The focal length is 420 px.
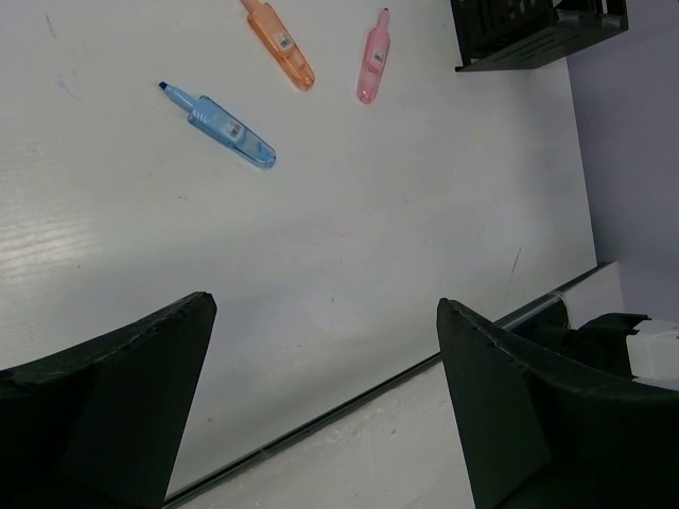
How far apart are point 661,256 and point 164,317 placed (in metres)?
0.825

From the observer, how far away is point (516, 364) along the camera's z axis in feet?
0.282

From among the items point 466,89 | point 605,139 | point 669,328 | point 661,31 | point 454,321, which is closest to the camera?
point 454,321

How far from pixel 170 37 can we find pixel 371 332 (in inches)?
13.46

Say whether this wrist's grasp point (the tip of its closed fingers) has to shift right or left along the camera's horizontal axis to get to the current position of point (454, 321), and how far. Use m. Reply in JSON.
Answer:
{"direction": "right", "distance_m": 0.041}

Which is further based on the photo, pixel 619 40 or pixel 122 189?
pixel 619 40

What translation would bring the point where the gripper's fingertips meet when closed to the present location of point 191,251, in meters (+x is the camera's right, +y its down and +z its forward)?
(-0.121, -0.022, 0.208)

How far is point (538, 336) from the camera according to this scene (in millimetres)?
582

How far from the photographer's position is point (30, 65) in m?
0.297

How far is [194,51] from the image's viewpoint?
1.181ft

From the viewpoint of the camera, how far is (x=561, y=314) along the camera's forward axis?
2.134ft

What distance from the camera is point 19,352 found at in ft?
0.957

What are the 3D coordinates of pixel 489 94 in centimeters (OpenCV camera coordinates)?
(21.0, -22.9, 57.9)

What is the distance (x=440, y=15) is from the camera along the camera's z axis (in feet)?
1.732

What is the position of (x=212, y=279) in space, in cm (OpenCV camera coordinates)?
(-11.2, 1.8, 36.7)

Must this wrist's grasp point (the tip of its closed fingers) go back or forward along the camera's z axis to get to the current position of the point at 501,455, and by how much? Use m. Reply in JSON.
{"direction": "back", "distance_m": 0.058}

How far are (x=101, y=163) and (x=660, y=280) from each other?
834 mm

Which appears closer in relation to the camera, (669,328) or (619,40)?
(669,328)

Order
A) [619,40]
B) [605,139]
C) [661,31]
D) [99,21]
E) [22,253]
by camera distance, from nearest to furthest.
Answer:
[22,253]
[99,21]
[661,31]
[619,40]
[605,139]

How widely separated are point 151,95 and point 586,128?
2.351 feet

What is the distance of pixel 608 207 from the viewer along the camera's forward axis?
738mm

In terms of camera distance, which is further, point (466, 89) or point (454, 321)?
point (466, 89)

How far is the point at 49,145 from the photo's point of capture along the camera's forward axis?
303mm

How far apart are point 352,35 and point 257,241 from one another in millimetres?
252

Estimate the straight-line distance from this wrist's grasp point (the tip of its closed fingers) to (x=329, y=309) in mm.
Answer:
285

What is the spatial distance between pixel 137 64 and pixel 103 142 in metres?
0.072

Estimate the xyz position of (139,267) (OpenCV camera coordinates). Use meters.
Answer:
(-0.161, 0.008, 0.335)
